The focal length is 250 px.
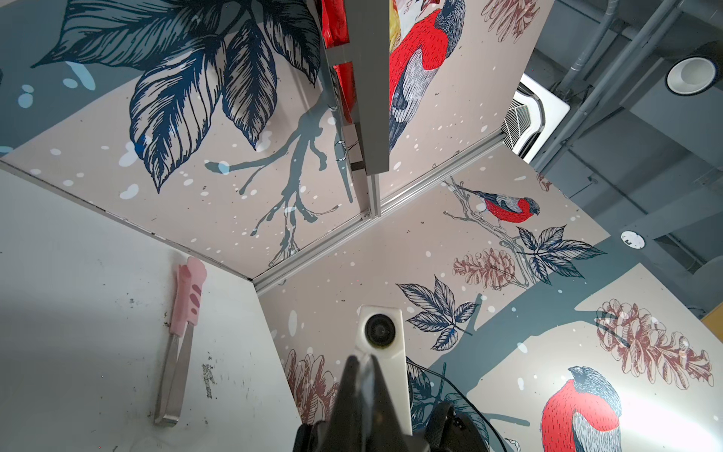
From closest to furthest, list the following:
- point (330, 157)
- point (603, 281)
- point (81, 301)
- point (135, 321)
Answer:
point (81, 301)
point (135, 321)
point (330, 157)
point (603, 281)

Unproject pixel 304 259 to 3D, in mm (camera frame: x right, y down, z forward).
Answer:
(-174, 114, 797)

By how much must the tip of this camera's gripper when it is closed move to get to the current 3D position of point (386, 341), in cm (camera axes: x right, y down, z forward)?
(2.0, 2.9, 8.5)

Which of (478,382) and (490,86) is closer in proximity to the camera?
(478,382)

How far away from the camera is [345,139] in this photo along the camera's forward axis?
55.2 centimetres

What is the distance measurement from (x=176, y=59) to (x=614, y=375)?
1.016m

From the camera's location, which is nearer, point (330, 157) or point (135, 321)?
point (135, 321)

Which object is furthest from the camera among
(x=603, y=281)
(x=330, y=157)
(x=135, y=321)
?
(x=603, y=281)

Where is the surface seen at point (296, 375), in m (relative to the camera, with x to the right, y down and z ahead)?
(-0.171, 0.391, 0.684)

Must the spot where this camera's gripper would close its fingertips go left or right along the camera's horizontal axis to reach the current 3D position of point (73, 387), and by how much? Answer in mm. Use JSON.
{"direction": "left", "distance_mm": 245}

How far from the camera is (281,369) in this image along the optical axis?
0.609 m

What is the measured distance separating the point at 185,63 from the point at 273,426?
55.9cm

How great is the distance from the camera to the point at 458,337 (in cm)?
66.7

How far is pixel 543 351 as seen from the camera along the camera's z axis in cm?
63.2

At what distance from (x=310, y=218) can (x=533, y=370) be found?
665mm

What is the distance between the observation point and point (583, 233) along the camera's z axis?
2.386 ft

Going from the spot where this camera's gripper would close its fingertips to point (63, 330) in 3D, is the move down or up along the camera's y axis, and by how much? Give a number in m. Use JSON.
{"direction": "down", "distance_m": 0.043}

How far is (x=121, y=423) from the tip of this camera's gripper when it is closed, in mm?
294

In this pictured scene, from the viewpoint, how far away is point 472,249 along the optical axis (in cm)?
75.2

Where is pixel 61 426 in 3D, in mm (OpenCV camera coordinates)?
(-233, 151, 198)

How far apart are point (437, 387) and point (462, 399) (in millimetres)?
60

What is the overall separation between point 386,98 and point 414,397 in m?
0.650

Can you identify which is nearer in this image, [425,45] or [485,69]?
[425,45]

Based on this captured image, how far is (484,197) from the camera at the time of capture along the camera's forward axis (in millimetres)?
817

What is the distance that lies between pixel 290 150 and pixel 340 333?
0.481 metres

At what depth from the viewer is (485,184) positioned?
0.835 meters

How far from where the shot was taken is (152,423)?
26.3cm
